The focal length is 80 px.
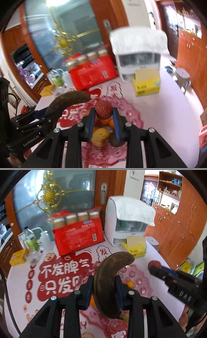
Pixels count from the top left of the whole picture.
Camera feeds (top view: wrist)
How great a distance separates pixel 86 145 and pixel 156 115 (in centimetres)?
31.0

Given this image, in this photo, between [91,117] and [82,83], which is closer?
[91,117]

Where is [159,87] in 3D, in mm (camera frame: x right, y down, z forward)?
(271, -10, 316)

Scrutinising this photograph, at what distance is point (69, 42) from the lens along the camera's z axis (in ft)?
1.571

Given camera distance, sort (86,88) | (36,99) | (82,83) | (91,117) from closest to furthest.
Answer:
(91,117) < (82,83) < (86,88) < (36,99)

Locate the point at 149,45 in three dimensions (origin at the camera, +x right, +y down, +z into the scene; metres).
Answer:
(0.205, -0.194, 0.270)

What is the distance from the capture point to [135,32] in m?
0.271

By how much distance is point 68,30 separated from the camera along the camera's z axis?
41.9 cm

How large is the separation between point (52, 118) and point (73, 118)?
28.3 centimetres

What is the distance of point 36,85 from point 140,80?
1.687 m

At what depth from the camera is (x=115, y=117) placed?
3.71 inches

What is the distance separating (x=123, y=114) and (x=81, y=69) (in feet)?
1.117

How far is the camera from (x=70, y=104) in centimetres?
15.8

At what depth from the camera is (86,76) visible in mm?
467

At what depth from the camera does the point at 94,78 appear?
478 millimetres

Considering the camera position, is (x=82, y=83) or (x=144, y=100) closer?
(x=144, y=100)

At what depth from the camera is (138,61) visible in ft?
1.175
